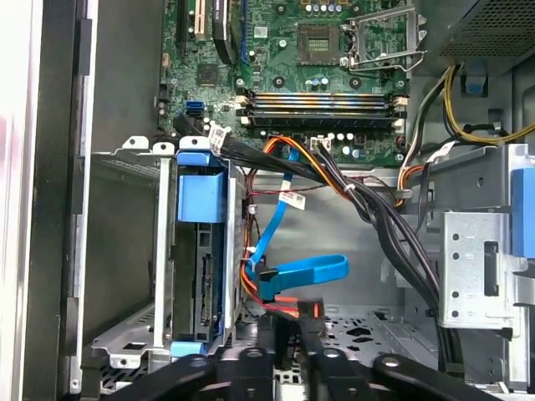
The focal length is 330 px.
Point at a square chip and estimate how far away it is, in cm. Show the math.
Position in the image: (318, 41)
Edges: (298, 44), (340, 45)
Apparent size = √((340 − 298)² + (45 − 44)²) = 42 px
Real size ≈ 4.1 cm
Distance from the camera = focal length × real size ÷ apparent size = 330 × 4.1 ÷ 42 = 32.2 cm
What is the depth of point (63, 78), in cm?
17.5
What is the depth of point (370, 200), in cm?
26.1
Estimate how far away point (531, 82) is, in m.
0.305
